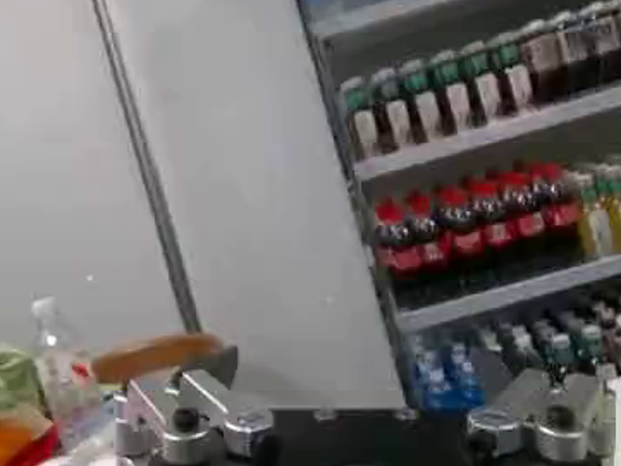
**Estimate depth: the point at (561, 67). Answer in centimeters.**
It's 126.2 centimeters away.

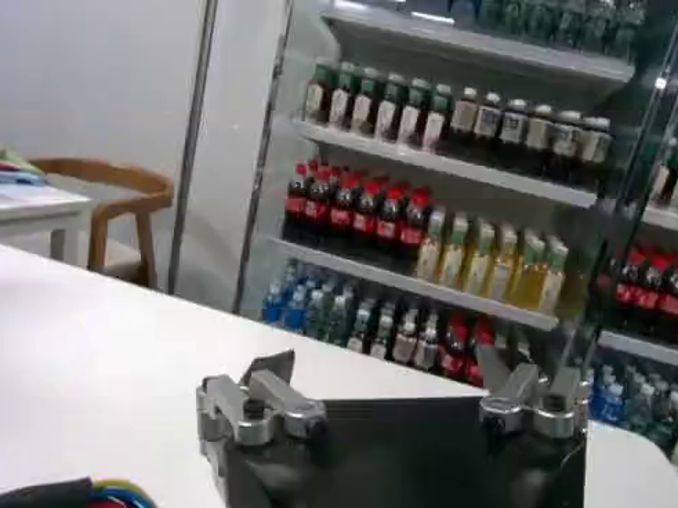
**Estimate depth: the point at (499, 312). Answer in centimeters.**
It's 127.3 centimeters away.

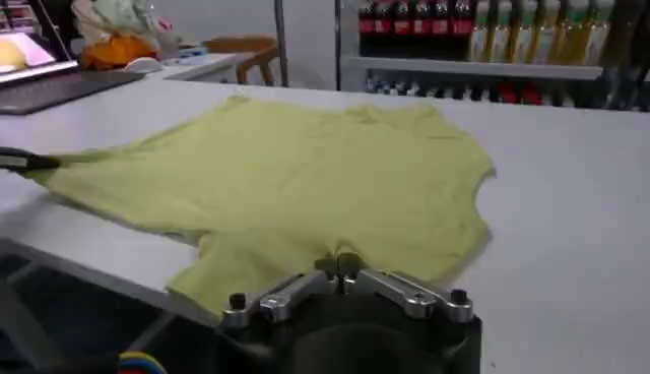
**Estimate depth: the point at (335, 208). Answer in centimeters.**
It's 36.8 centimeters away.

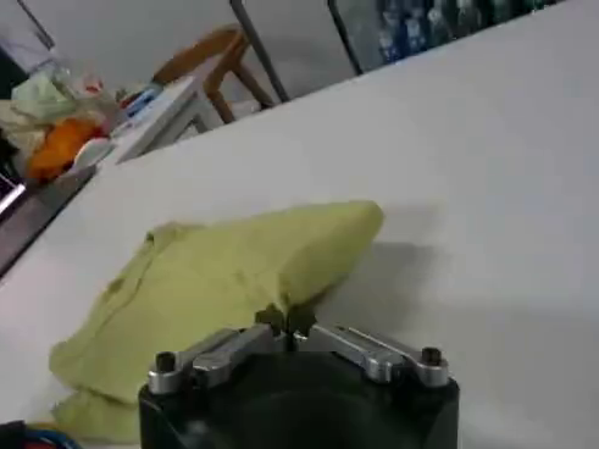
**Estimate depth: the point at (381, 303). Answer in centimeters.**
It's 24.5 centimeters away.

